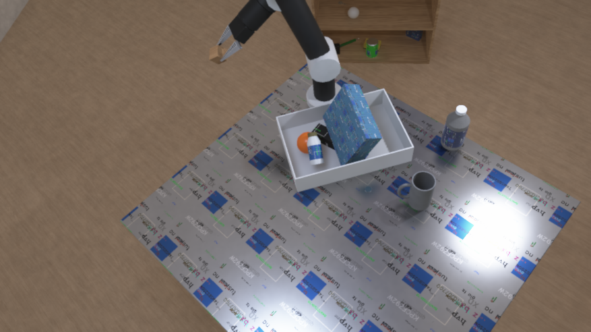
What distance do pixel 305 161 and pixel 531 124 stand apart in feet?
5.53

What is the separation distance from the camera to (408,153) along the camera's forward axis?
145.6cm

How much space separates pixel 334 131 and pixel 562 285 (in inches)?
54.77

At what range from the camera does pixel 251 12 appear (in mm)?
1320

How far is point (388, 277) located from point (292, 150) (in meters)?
0.53

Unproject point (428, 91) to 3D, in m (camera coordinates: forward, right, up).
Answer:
(2.810, 0.802, 0.452)

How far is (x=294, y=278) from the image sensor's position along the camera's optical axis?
131.5 centimetres

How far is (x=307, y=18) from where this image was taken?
4.381ft

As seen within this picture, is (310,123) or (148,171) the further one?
(148,171)

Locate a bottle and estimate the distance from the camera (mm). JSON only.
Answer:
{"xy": [455, 129], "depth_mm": 1414}

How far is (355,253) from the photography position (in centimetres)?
134.0

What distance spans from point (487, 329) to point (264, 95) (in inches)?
80.78

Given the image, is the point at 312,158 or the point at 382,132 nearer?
the point at 312,158

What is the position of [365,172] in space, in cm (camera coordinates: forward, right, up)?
(147.9, 22.1, -2.0)

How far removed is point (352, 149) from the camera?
1.41 meters

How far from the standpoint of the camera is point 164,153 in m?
2.75

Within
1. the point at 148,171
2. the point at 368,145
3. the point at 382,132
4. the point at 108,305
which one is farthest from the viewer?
the point at 148,171

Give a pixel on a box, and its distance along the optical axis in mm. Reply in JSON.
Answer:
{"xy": [351, 125], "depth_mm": 1414}

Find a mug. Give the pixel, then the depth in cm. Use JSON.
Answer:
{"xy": [417, 195], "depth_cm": 133.2}

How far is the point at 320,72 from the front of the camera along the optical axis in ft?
4.87
